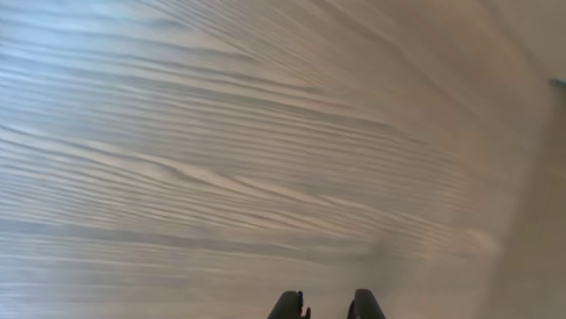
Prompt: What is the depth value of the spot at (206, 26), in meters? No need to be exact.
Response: ~0.40 m

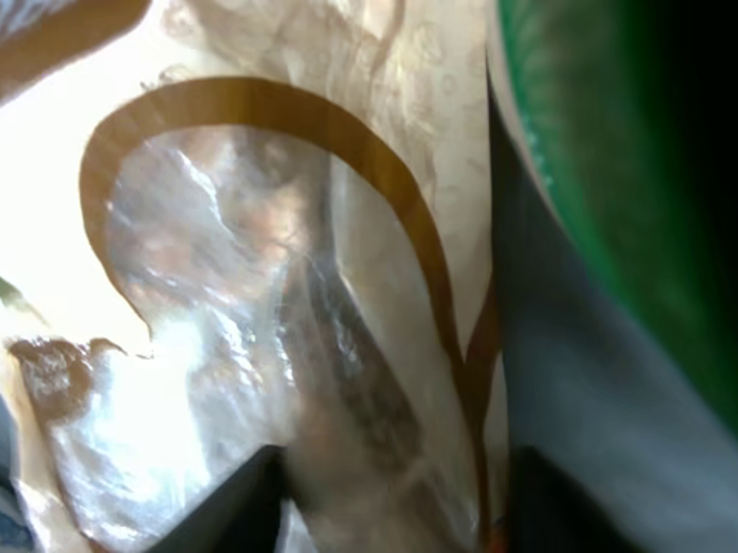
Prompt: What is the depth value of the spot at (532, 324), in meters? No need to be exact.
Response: ~0.10 m

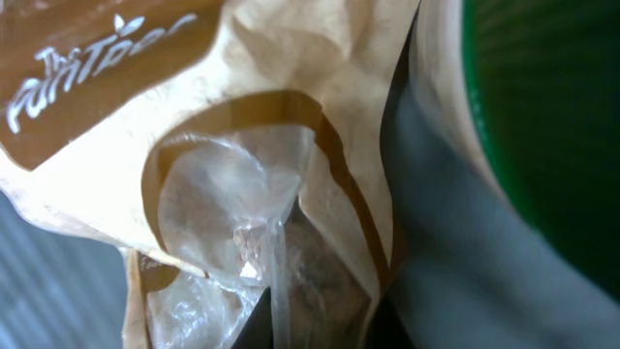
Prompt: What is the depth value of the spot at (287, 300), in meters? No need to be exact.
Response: ~0.08 m

